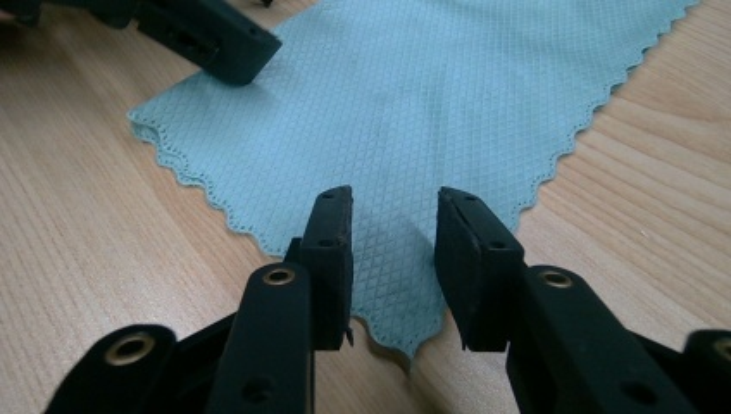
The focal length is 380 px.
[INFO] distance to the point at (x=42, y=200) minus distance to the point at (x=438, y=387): 28 mm.
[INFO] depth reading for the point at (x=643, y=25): 167 mm.
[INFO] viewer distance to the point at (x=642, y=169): 128 mm.
